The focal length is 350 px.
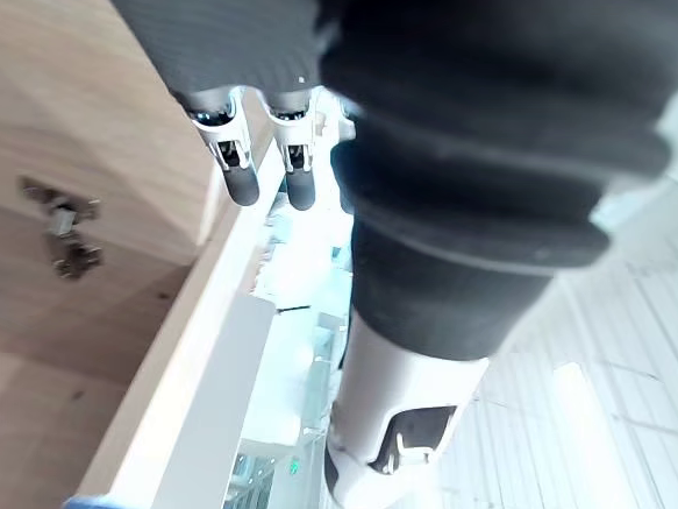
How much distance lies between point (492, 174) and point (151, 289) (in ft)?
1.144

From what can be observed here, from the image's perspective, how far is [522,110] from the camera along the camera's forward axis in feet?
0.192

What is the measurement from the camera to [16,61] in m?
0.227

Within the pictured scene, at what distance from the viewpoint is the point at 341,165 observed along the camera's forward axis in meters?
0.083

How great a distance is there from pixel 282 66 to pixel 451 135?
4.0cm

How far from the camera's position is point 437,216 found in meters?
0.073

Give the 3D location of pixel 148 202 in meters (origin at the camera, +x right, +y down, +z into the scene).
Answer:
(-0.151, -0.041, 0.284)

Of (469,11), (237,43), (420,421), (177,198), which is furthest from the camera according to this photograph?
(177,198)

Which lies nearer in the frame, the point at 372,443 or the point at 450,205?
the point at 450,205

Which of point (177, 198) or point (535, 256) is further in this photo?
point (177, 198)

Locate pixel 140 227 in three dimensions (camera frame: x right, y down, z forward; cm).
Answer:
(-16.6, -2.2, 29.8)

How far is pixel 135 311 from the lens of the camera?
0.360 metres

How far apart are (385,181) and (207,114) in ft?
0.201

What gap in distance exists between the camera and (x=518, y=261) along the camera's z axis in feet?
0.248

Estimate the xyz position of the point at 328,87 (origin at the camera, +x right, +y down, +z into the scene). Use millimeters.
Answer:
(-2, -34, 73)

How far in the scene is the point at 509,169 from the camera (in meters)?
0.066

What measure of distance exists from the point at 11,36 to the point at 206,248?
0.581 feet

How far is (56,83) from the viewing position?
0.770 feet

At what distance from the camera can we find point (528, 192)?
0.068 meters

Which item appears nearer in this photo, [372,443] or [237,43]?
[237,43]

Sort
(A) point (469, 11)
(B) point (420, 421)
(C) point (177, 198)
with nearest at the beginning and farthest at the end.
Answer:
(A) point (469, 11) < (B) point (420, 421) < (C) point (177, 198)

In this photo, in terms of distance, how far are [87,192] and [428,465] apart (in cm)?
30.5

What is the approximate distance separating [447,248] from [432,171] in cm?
1.7
